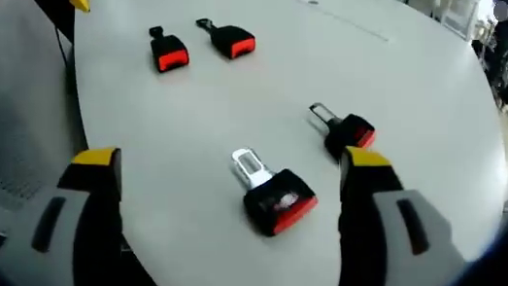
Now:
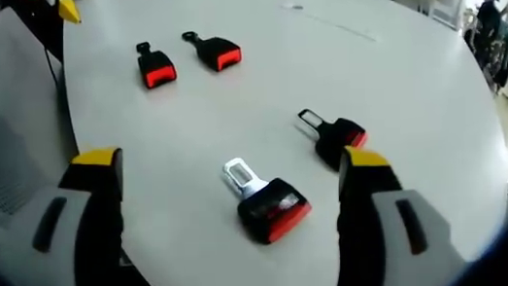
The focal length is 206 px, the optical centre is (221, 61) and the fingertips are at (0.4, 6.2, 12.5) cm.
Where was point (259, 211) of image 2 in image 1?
[266, 202]
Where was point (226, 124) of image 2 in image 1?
[238, 112]
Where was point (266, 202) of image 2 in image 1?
[273, 194]
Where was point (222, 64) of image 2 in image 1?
[236, 53]
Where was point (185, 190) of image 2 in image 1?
[192, 177]
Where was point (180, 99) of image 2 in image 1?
[192, 85]
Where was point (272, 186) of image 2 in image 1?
[280, 177]
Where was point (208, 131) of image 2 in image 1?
[219, 119]
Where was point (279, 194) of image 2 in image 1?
[286, 185]
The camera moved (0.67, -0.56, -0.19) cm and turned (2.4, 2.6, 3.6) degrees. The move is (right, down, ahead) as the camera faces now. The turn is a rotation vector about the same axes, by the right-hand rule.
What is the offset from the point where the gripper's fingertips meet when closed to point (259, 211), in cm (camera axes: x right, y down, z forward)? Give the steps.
Same point in image 1: (266, 202)
Lens distortion: too large to triangulate
Depth ≈ 12.6 cm
Right of the camera ≈ 2.9 cm
Down from the camera ≈ 11.5 cm
From the fingertips = (right, down, depth) − fingertips = (2.9, 11.5, 12.6) − (0.4, 6.2, 12.5) = (2.5, 5.3, 0.1) cm
Between the fingers? no
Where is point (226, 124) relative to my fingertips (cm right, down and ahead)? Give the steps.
Same point in image 1: (238, 112)
Lens distortion: small
With the camera's turn undone = (238, 112) rotated by (-2.4, -2.6, -3.6) degrees = (232, 120)
Parallax in x = 232 − 226 = 6 px, too small to triangulate
Depth ≈ 23.7 cm
Right of the camera ≈ 0.7 cm
Down from the camera ≈ 7.4 cm
From the fingertips = (right, down, depth) − fingertips = (0.7, 7.4, 23.7) − (0.4, 6.2, 12.5) = (0.3, 1.2, 11.2) cm
Between the fingers? no
